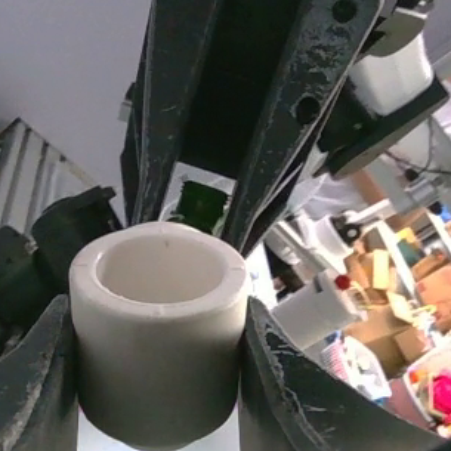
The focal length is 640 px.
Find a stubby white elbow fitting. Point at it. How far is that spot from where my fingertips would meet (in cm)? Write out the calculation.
Where the fingertips would meet: at (164, 308), depth ≈ 14.9 cm
Stubby white elbow fitting: at (158, 275), depth ≈ 13.1 cm
Forward = object depth - fingertip depth = 13.1 - 14.9 = -1.8 cm
Right of the fingertips ≈ -0.1 cm
Down from the fingertips ≈ -0.9 cm
Distance = √(forward² + right² + down²) = √((-1.8)² + (-0.1)² + (-0.9)²) = 2.0 cm
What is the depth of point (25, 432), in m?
0.076
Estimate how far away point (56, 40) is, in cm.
76.7
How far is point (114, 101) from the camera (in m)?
0.823
